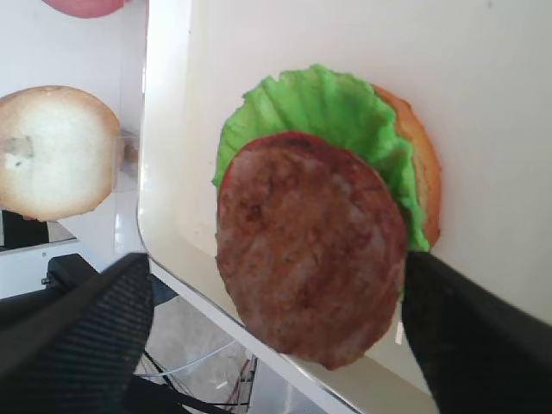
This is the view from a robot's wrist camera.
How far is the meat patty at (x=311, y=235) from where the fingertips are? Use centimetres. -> 4.4
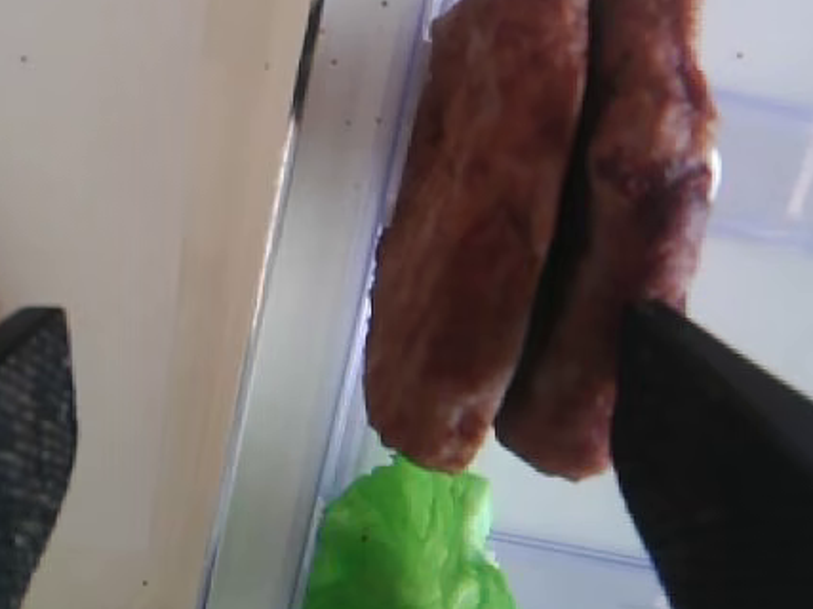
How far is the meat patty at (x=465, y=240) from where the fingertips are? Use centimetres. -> 2.4
